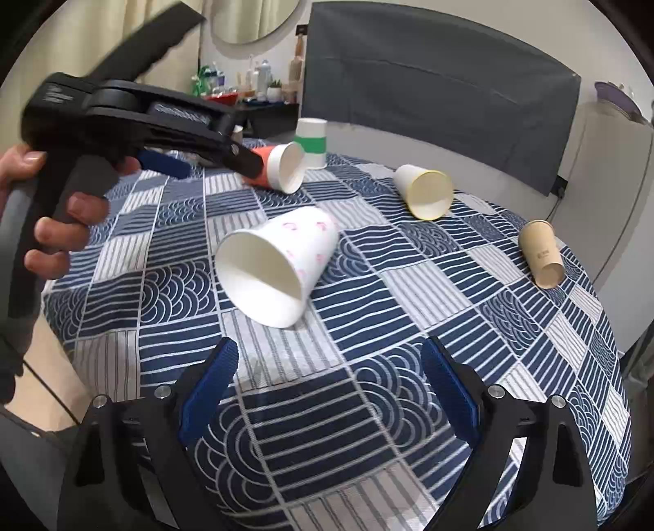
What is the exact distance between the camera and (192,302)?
0.620 feet

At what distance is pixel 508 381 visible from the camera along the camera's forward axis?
0.514ft

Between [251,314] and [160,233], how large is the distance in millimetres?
176

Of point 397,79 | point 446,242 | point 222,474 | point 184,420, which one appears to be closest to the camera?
point 184,420

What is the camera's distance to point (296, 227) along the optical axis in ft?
0.569

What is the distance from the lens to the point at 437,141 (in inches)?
32.67

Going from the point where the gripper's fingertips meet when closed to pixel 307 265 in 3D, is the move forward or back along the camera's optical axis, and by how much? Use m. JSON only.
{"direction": "forward", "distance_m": 0.034}

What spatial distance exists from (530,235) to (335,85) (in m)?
0.965

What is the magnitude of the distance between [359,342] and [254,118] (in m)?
0.908

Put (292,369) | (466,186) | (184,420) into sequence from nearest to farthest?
(184,420) → (292,369) → (466,186)

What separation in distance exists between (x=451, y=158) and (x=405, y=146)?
19.4cm

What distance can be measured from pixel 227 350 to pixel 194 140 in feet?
0.327

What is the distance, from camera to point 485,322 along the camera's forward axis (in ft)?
0.672

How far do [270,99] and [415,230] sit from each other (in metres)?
1.026

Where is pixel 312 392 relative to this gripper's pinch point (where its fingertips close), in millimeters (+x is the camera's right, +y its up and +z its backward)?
(-10, -40, -19)

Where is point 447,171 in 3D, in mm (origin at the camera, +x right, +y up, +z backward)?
(498, 412, -886)

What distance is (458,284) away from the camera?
0.795ft

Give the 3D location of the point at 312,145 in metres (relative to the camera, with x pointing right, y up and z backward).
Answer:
(-0.024, 0.226, -0.411)

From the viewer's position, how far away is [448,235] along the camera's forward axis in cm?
31.4

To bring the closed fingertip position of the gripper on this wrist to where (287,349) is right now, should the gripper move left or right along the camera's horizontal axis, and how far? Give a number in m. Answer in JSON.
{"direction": "left", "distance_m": 0.028}

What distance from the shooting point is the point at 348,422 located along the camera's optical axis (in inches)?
5.30

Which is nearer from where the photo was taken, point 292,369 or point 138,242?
point 292,369

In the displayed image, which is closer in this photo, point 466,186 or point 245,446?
point 245,446

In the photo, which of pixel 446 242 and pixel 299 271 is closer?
pixel 299 271

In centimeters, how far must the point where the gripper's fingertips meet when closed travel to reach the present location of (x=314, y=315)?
6.7

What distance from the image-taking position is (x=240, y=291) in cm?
18.2

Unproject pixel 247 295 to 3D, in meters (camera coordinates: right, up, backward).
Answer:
(-0.060, -0.018, -0.187)
